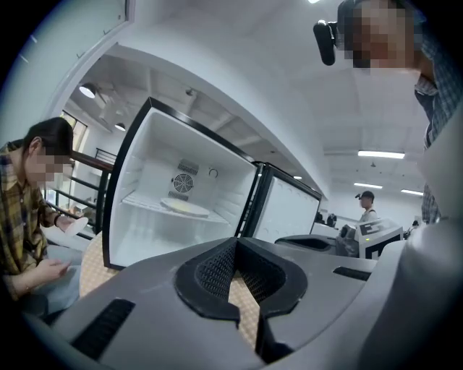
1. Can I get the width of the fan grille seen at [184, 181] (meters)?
Around 0.081m.
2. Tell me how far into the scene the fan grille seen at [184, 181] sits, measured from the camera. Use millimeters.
Around 448mm.
